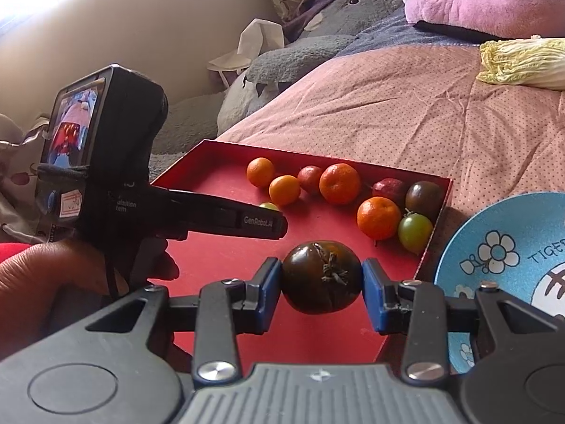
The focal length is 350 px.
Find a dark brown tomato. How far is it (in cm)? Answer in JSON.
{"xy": [321, 276], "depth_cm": 12.6}
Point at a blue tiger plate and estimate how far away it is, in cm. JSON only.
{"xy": [559, 265], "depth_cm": 24.2}
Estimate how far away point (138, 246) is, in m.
0.18
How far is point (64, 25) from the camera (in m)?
0.89
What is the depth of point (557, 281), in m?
0.23
